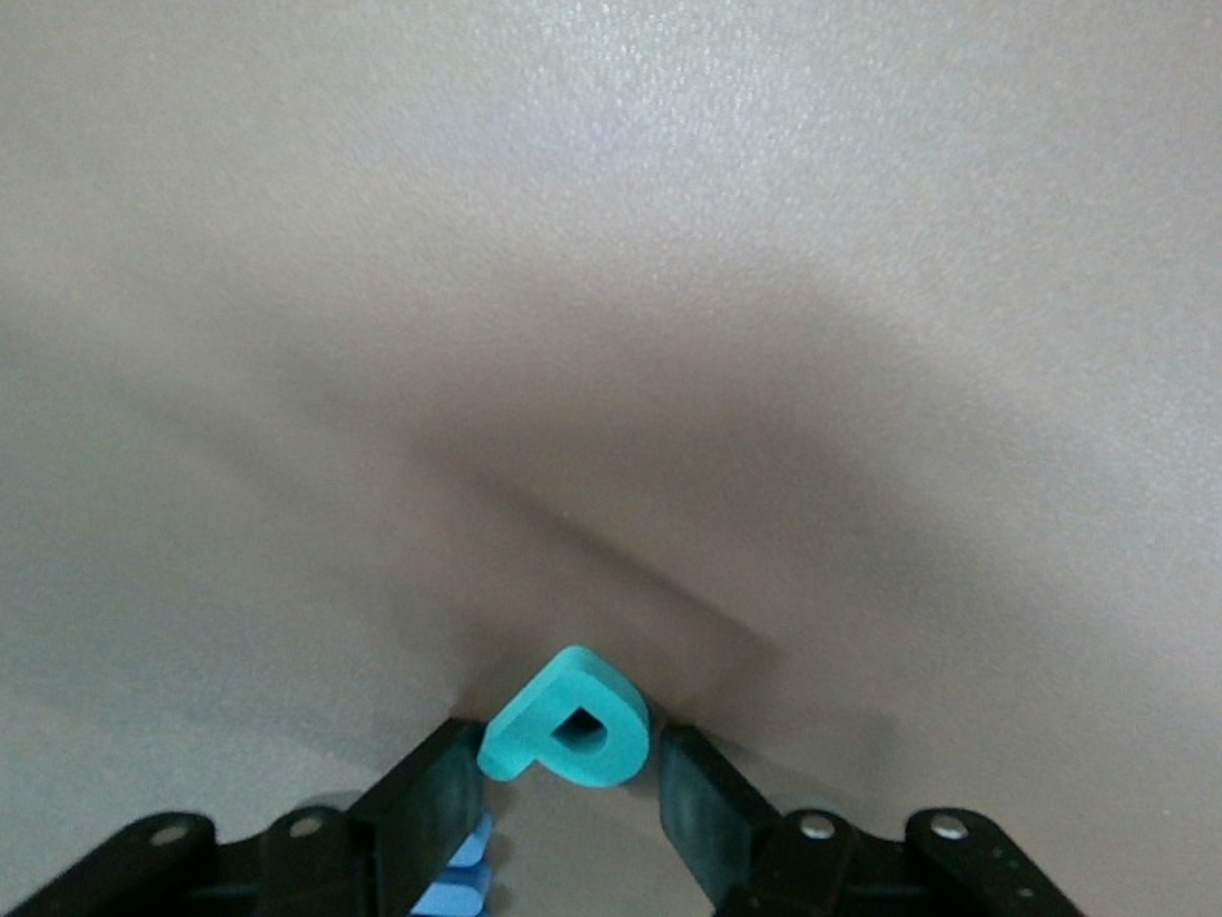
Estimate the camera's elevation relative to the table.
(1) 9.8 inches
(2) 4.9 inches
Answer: 2
